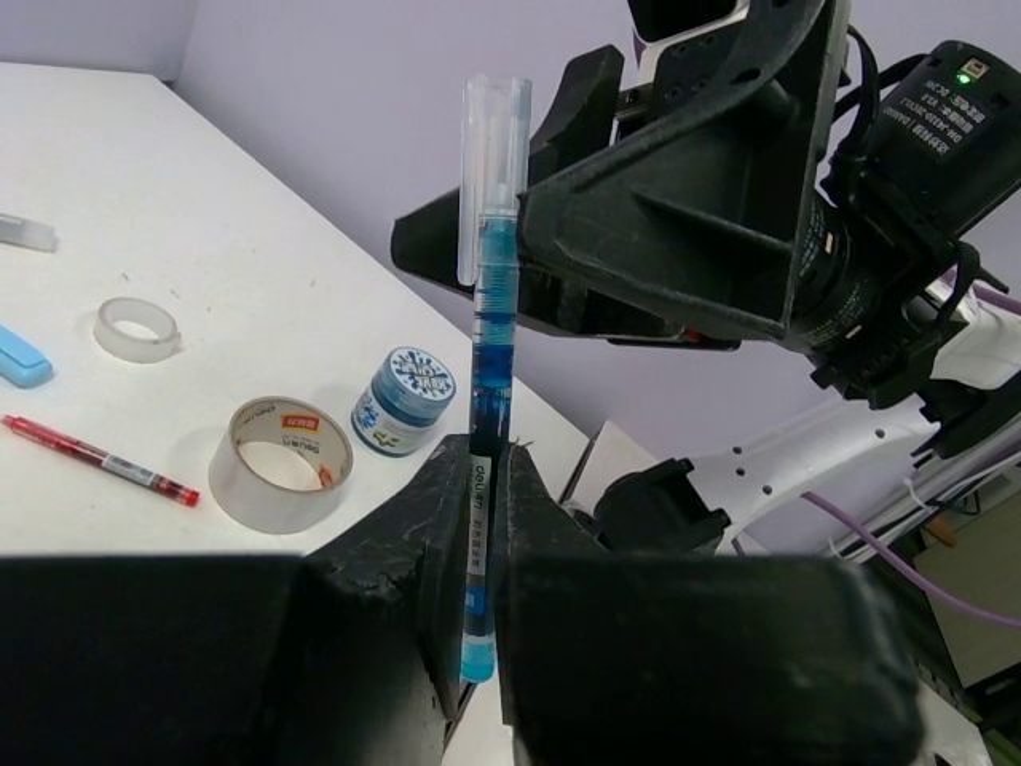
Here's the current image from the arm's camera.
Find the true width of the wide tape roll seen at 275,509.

about 8.0 cm

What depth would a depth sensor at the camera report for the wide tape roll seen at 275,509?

about 39.7 cm

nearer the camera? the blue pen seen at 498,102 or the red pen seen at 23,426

the blue pen

